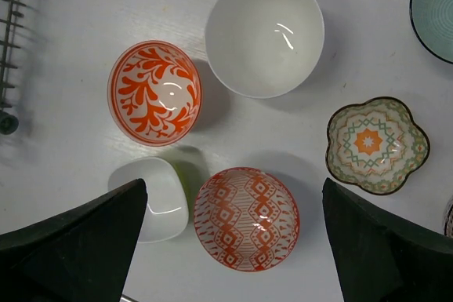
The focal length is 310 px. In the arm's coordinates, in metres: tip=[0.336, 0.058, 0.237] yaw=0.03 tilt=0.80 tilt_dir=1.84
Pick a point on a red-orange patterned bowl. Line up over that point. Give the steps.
Red-orange patterned bowl: pixel (154, 83)
Where the gripper would land: (286, 144)
Gap right in the image ≈ -0.160 m
Gap up in the image ≈ 0.074 m
Image right, in the arm's axes = (cos(yaw), sin(yaw)) = (cos(0.03), sin(0.03)) = (1.000, 0.030)
Image up, in the arm's axes = (-sin(yaw), cos(yaw)) = (-0.030, 1.000)
Move = gap right × image right + gap up × image up = -0.160 × (1.000, 0.030) + 0.074 × (-0.030, 1.000) = (-0.162, 0.069) m
Goal = tip + move = (0.336, 0.058) + (-0.162, 0.069) = (0.174, 0.127) m
Length of the move = √((-0.162)² + 0.069²) = 0.176 m
Lined up before the move (within 0.02 m)? 0.176 ≥ 0.02, so no
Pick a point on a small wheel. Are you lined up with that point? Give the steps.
Small wheel: pixel (5, 123)
Where the gripper would land: (286, 144)
Gap right in the image ≈ -0.381 m
Gap up in the image ≈ 0.024 m
Image right, in the arm's axes = (cos(yaw), sin(yaw)) = (cos(0.03), sin(0.03)) = (1.000, 0.030)
Image up, in the arm's axes = (-sin(yaw), cos(yaw)) = (-0.030, 1.000)
Move = gap right × image right + gap up × image up = -0.381 × (1.000, 0.030) + 0.024 × (-0.030, 1.000) = (-0.382, 0.013) m
Goal = tip + move = (0.336, 0.058) + (-0.382, 0.013) = (-0.046, 0.071) m
Length of the move = √((-0.382)² + 0.013²) = 0.382 m
Lined up (within 0.02 m)? 0.382 ≥ 0.02, so no
